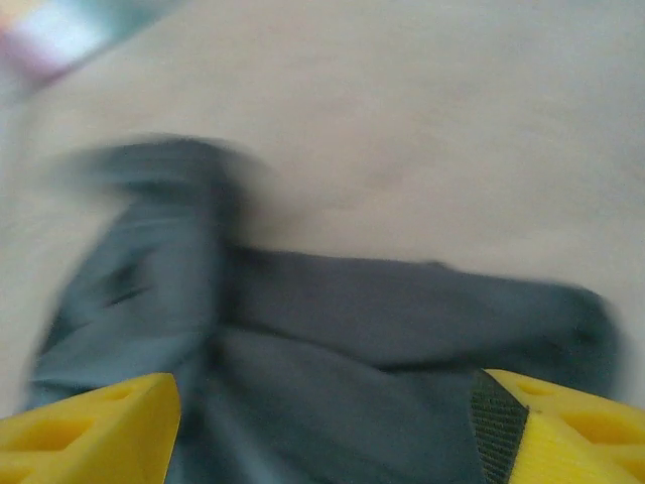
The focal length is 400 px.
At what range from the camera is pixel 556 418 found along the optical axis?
0.222ft

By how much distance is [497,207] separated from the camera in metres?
0.251

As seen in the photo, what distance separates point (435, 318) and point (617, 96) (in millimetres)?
172

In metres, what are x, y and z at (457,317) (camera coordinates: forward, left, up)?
(0.227, -0.080, -0.042)

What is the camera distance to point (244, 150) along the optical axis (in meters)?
0.370

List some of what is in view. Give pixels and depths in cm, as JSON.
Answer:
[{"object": "t-shirt", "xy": [353, 334], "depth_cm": 24.7}]

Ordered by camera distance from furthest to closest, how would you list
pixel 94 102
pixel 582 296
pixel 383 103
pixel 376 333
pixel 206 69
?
pixel 94 102, pixel 206 69, pixel 383 103, pixel 376 333, pixel 582 296

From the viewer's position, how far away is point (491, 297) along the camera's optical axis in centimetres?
22.3

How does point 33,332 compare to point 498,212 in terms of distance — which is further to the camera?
point 33,332

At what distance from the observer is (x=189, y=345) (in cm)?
26.1

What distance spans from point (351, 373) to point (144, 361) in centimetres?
13.8

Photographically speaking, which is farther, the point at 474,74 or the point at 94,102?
the point at 94,102

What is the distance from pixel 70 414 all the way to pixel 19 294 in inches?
20.70

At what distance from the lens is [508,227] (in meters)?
0.245

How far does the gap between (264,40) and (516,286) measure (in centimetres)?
33.4

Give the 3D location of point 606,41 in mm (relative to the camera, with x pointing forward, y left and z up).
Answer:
(247, -181, 127)

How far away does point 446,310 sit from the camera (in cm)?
23.2

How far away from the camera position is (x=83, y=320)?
0.979 ft
